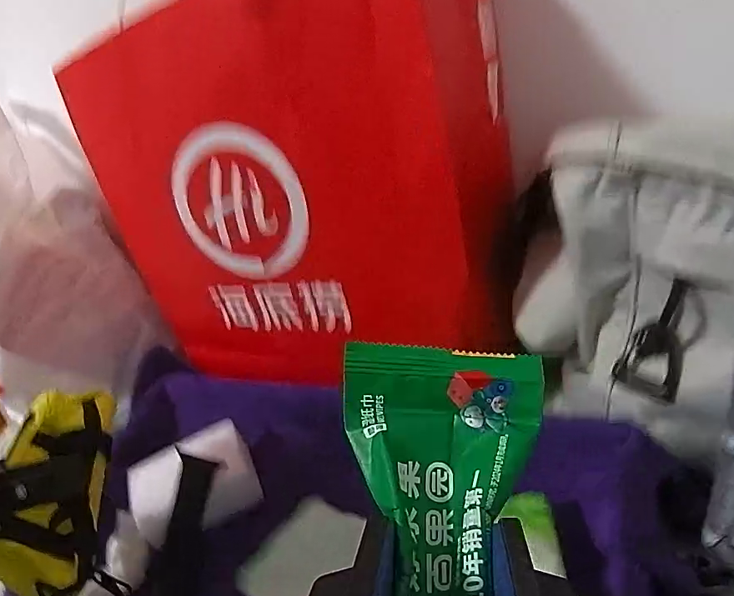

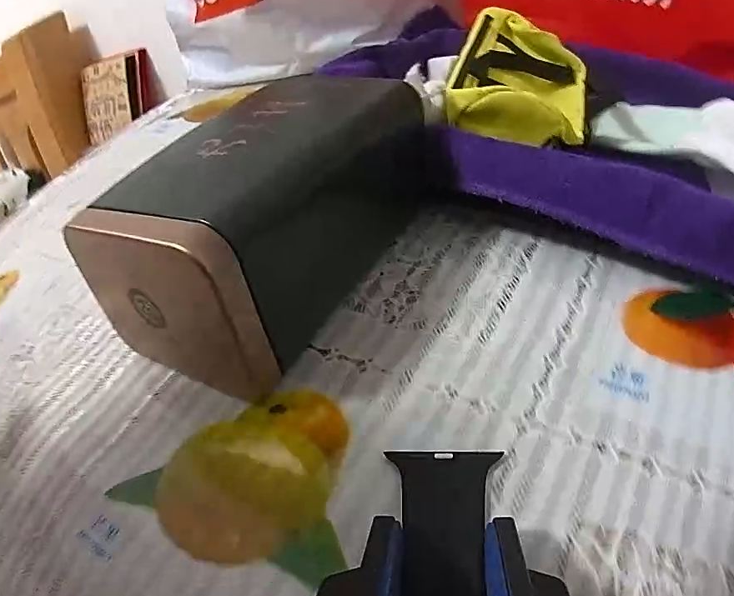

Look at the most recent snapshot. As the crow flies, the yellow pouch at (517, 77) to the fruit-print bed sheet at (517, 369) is 16.8 centimetres.
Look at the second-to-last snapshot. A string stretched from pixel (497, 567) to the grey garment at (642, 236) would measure 16.8 centimetres.
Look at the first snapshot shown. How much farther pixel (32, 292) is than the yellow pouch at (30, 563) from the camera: 14.4 centimetres.
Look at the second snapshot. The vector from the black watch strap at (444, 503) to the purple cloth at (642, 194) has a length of 12.9 centimetres.
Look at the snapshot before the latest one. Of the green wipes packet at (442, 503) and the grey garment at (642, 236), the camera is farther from the grey garment.
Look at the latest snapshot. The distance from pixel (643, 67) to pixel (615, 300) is 23.7 centimetres.
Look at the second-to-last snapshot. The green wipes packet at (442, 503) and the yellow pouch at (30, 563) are 19.4 centimetres apart.
